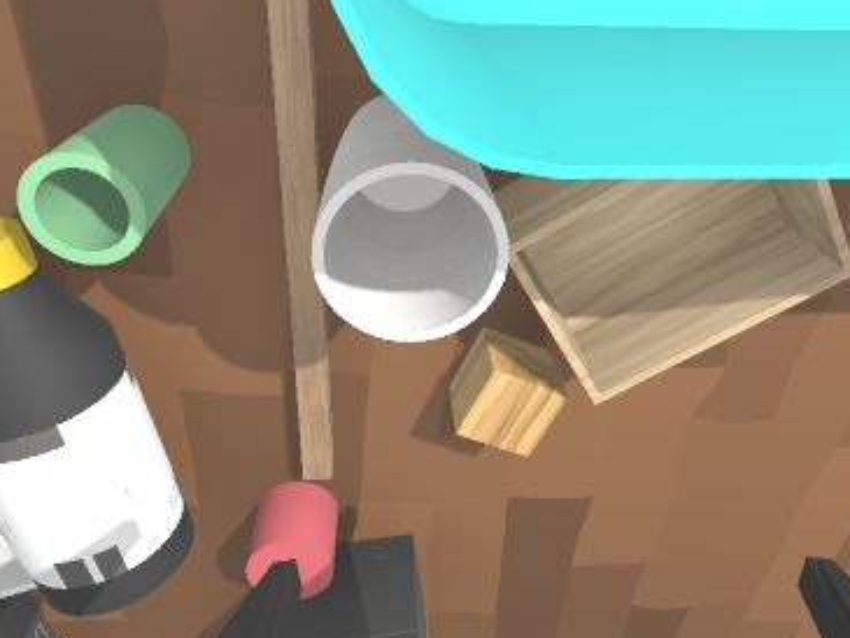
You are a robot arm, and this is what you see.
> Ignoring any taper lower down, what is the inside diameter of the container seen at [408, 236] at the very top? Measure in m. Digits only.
0.040
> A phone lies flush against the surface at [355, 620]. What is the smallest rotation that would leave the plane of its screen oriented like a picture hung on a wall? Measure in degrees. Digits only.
0
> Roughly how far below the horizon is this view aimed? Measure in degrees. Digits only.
60
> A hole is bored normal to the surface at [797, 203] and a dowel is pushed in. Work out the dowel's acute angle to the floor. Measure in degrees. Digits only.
0
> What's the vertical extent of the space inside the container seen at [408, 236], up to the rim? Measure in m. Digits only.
0.074
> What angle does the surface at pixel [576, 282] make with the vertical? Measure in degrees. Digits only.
90
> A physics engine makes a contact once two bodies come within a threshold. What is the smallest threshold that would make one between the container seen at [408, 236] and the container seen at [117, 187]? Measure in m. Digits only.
0.045
